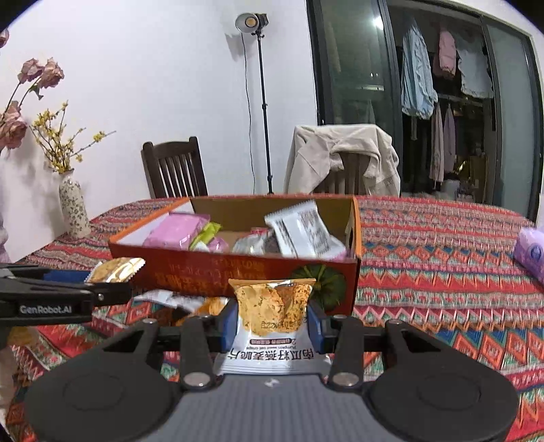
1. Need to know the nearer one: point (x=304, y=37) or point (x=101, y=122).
Going with point (x=101, y=122).
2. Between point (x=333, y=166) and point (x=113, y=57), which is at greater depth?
I'd go with point (x=333, y=166).
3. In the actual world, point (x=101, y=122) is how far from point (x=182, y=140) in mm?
Approximately 510 millimetres.
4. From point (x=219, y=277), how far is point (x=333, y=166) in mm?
Estimated: 1052 millimetres.
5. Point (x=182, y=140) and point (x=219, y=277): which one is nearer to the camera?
Point (x=219, y=277) is closer to the camera.
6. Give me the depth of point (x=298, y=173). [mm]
Estimated at 1200 millimetres.
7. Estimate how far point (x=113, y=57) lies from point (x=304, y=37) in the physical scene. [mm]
It comes to 1521 millimetres.
